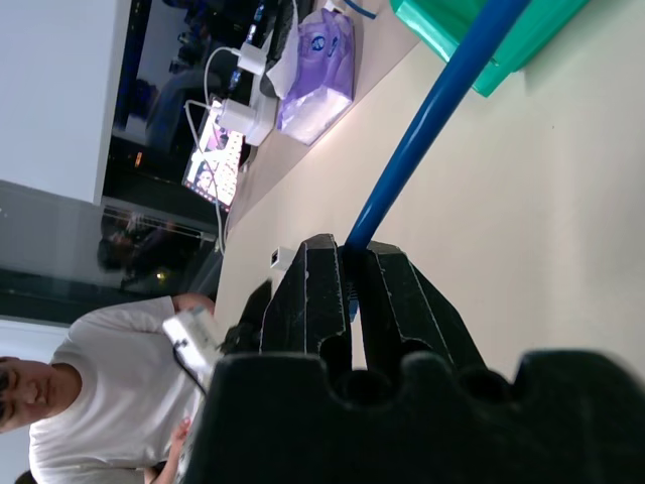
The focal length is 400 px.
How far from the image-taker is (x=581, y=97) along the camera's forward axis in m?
0.180

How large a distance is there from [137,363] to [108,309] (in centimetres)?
16.4

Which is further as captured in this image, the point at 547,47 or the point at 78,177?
the point at 78,177

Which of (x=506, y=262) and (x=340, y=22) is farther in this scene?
(x=340, y=22)

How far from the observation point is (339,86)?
0.399 metres

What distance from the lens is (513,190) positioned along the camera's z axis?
0.662 feet

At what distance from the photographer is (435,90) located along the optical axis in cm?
7.7

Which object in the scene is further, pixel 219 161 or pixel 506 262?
pixel 219 161

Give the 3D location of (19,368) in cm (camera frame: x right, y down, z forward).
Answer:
(-62.5, 27.1, 83.1)

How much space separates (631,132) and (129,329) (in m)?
1.064

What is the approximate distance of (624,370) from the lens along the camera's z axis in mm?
60

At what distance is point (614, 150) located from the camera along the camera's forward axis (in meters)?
0.160

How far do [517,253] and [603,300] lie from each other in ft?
0.149

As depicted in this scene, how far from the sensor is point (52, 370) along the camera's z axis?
0.875 metres

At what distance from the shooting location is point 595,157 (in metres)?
0.167

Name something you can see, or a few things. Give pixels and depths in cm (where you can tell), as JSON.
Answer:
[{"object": "white shirt", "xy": [100, 404], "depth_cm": 91.2}, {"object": "blue cable", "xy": [434, 121]}]

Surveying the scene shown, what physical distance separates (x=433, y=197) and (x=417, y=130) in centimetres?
18.3

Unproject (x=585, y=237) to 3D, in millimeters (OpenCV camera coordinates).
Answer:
(111, -1, 162)
